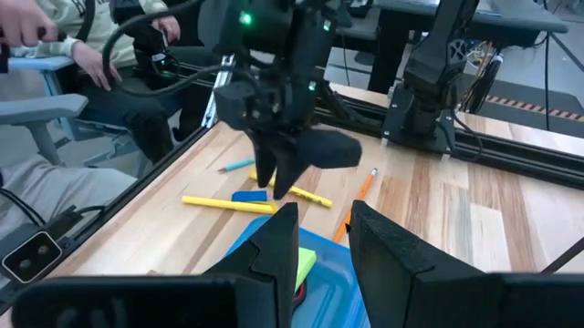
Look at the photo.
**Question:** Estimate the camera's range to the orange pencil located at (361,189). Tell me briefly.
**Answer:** The camera is separated from the orange pencil located at (361,189) by 464 mm.

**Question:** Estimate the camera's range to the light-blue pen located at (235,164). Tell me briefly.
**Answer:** The camera is separated from the light-blue pen located at (235,164) by 487 mm.

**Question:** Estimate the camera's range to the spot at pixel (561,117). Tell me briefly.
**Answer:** The camera is separated from the spot at pixel (561,117) by 2293 mm.

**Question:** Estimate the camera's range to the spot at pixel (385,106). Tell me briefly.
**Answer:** The camera is separated from the spot at pixel (385,106) by 686 mm.

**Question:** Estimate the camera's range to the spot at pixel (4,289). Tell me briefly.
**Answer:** The camera is separated from the spot at pixel (4,289) by 295 mm.

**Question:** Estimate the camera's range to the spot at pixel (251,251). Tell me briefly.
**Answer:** The camera is separated from the spot at pixel (251,251) by 67 mm.

